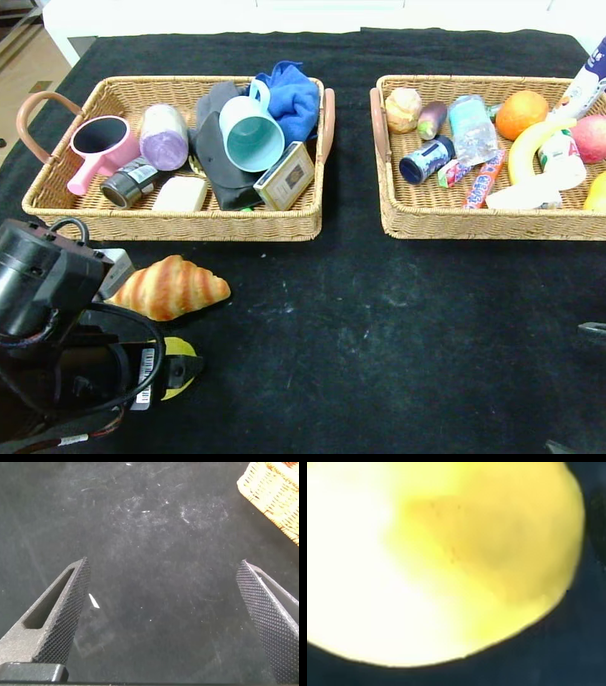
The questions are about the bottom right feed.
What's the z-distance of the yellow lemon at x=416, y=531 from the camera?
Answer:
9.2 cm
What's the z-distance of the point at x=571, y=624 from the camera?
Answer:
18.8 cm
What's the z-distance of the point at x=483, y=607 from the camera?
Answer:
10.4 cm
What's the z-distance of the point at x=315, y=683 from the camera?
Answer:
17.4 cm
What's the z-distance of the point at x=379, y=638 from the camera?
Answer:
10.7 cm
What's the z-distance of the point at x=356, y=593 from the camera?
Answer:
10.1 cm
